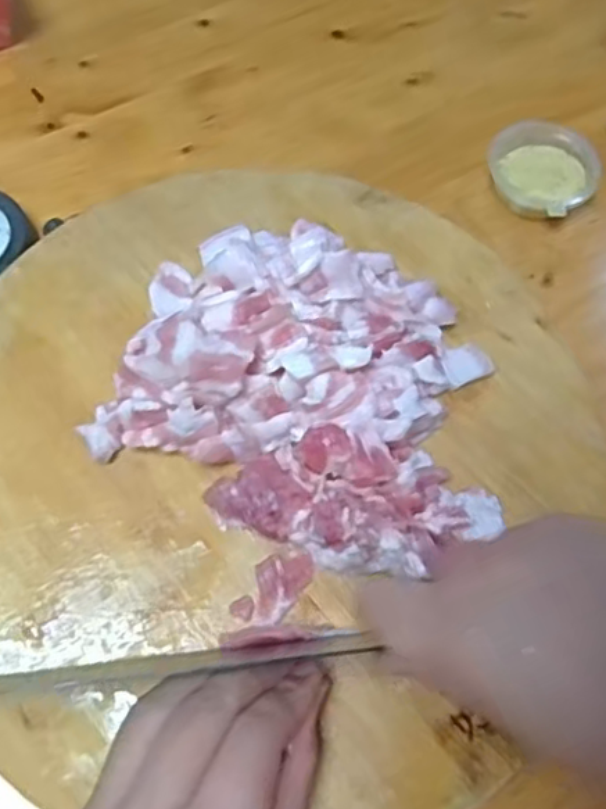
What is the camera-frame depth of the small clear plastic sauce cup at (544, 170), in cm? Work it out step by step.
Edges: (488, 168), (601, 168)
True size across the line of sight: about 6.7 cm
Size in the image = 601 - 488 = 113 px
Focal length: about 790 px
Depth = focal length * true size / size in the image = 790 * 6.7 / 113 = 46.8 cm
